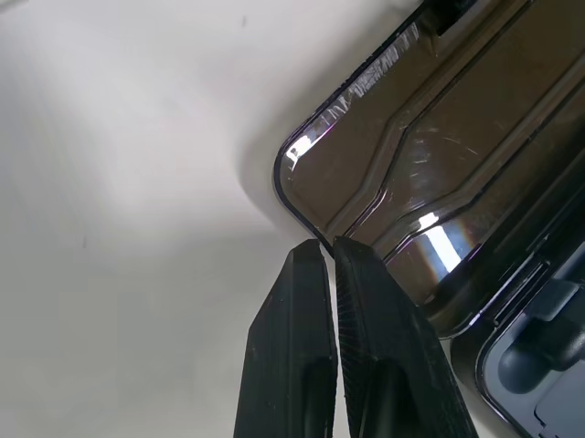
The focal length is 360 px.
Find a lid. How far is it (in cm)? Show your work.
Pixel: (425, 152)
Opposite edges: (369, 58), (536, 186)
Apparent span = sqrt((536 - 369)^2 + (186 - 58)^2) = 210 px
Physical span ≈ 7.5 cm
Depth = focal length * physical span / apparent span = 360 * 7.5 / 210 = 12.9 cm
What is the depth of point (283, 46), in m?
0.121
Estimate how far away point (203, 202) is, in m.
0.118
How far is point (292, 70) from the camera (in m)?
0.121
